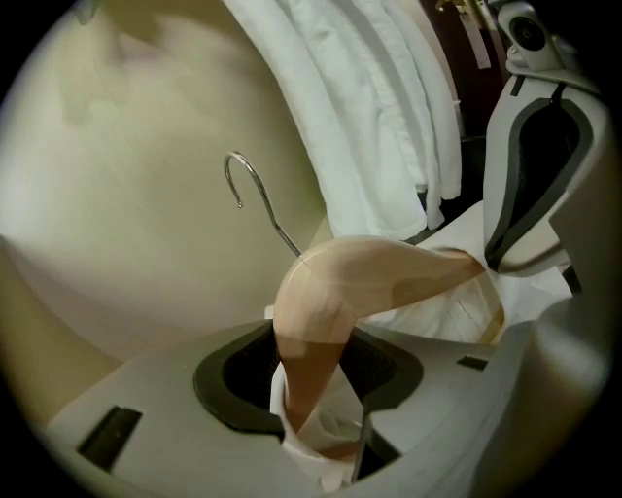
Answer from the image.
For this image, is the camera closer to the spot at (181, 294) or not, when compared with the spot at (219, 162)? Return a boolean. true
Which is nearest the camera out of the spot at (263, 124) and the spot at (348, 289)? the spot at (348, 289)
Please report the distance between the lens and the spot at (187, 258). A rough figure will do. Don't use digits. twenty centimetres
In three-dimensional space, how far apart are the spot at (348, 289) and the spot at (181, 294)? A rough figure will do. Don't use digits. twenty-six centimetres
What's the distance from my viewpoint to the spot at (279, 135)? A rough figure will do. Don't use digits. thirty-four centimetres
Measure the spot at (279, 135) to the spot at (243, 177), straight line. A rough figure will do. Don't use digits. eighteen centimetres
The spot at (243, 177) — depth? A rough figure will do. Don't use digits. twenty-eight centimetres
